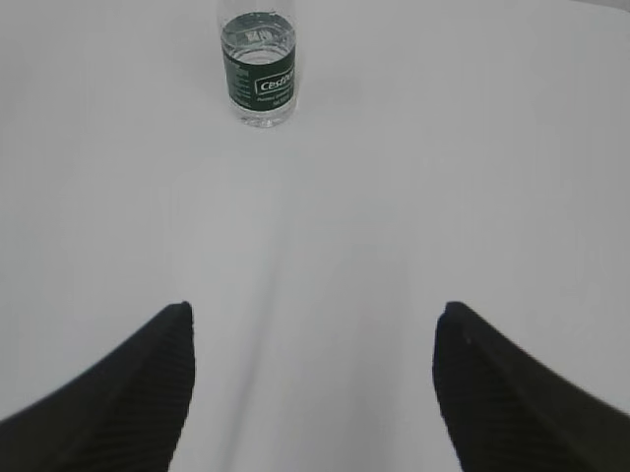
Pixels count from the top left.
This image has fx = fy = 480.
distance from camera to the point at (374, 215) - 0.408 meters.
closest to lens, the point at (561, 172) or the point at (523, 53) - The point at (561, 172).
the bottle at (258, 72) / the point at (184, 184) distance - 0.113 meters.
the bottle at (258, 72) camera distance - 0.386 meters.
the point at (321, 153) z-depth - 0.437 meters.
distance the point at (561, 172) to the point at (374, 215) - 0.181 meters.
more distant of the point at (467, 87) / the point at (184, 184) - The point at (467, 87).
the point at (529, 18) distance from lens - 0.547 meters.
